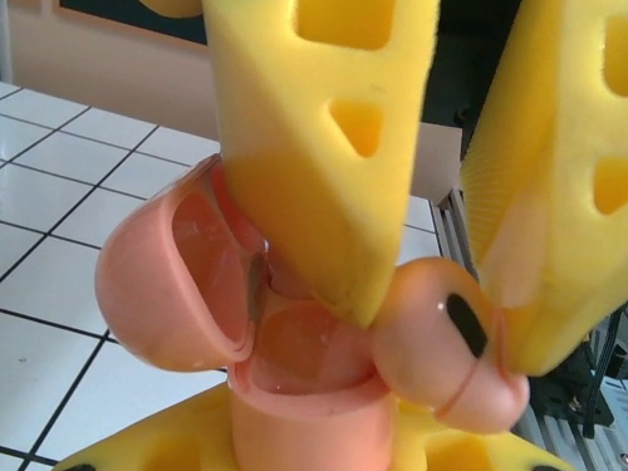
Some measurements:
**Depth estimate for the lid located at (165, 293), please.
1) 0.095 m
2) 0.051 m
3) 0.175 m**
2)

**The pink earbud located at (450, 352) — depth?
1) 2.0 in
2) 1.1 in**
1)

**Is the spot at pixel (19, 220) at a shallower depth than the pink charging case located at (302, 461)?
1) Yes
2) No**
2)

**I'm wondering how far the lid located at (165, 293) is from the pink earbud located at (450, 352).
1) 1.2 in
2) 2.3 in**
1)

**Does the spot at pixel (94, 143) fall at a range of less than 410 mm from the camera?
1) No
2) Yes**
1)

